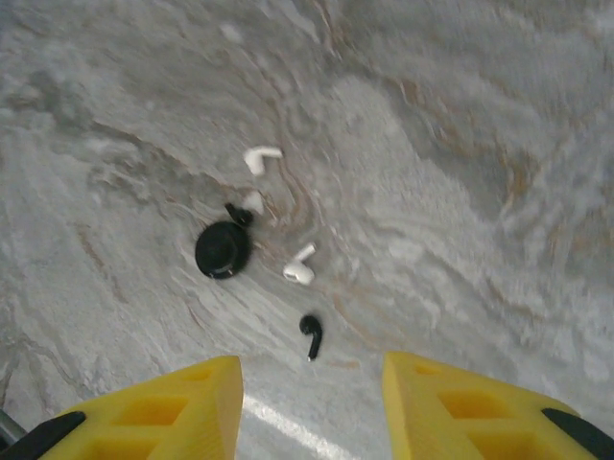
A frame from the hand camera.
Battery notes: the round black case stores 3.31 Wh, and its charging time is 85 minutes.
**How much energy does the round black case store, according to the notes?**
3.31 Wh

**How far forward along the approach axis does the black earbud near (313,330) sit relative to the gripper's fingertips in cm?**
approx. 15cm

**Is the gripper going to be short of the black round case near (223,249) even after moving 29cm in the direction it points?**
no

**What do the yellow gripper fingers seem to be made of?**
They seem to be made of plastic.

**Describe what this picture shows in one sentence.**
A wrist or gripper camera looks down past two yellow gripper fingers at white and black earbuds and a round black object scattered on a grey, marble-patterned surface.

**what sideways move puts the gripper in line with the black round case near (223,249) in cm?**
left 7cm

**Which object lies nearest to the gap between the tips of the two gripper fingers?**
It is a black earbud with a stem.

